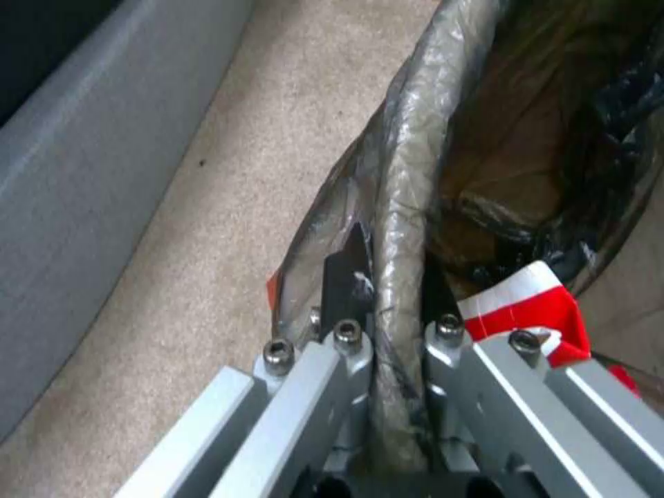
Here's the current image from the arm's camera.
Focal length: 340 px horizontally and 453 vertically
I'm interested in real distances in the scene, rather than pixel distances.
* **Euclidean distance the spot at pixel 279,193 to the spot at pixel 343,59:** 26.5 centimetres
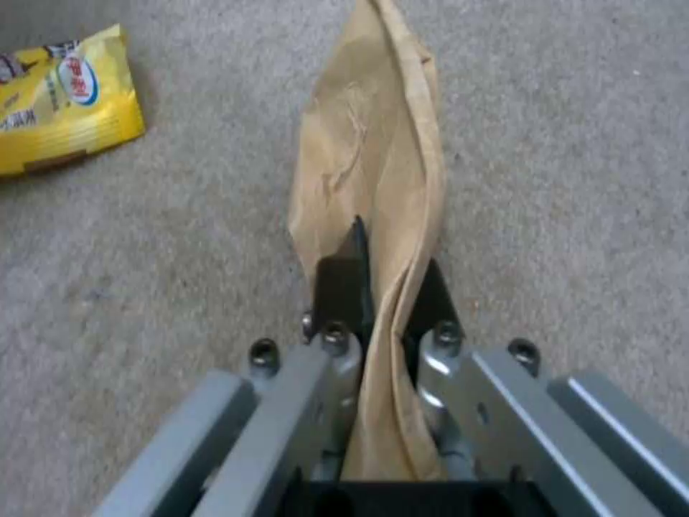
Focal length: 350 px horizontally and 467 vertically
* **Euclidean distance the spot at pixel 508,299 to the spot at pixel 357,412:** 9.0 centimetres
